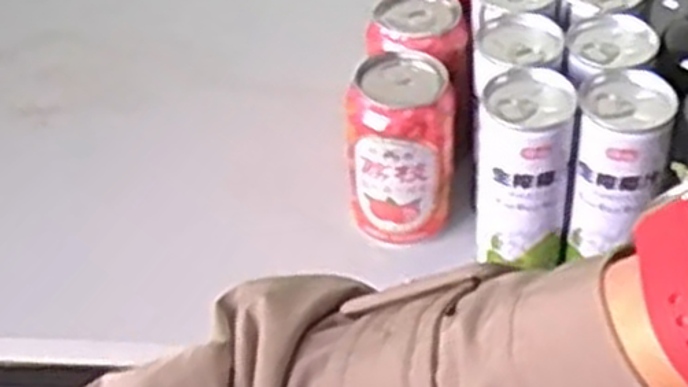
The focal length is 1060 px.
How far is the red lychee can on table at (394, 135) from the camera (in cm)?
64.6
